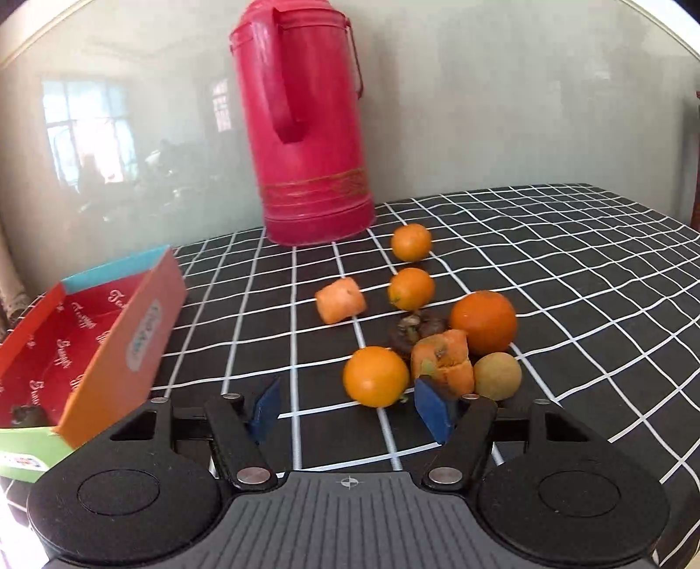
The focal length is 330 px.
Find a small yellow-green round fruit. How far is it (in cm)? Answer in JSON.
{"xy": [498, 370], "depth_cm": 15.1}
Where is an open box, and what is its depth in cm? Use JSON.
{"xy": [127, 324], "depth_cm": 18.0}
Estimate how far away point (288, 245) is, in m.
0.387
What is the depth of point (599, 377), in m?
0.151
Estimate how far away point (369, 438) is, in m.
0.152
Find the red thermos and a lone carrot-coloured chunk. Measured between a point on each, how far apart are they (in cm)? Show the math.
Red thermos: pixel (306, 131), depth ≈ 31.5 cm
Lone carrot-coloured chunk: pixel (340, 300), depth ≈ 23.1 cm
Difference across the image ≈ 18.6 cm
Depth difference = 31.5 - 23.1 = 8.4 cm
Straight-line distance = √(difference across the image² + depth difference²) = √(18.6² + 8.4²) = 20.4 cm
